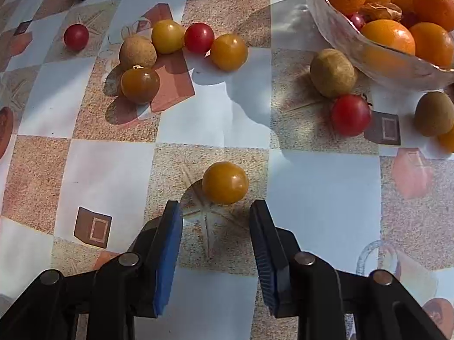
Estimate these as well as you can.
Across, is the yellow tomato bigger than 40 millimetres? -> No.
